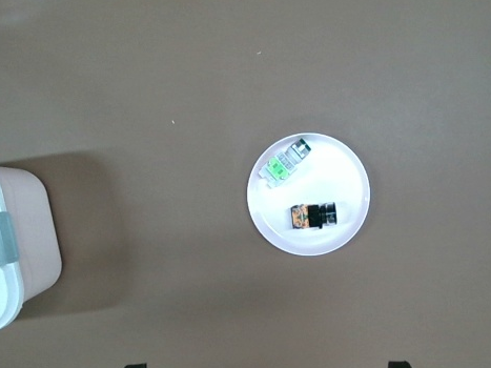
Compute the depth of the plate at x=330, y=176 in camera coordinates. 623 mm
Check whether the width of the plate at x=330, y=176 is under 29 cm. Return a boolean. true
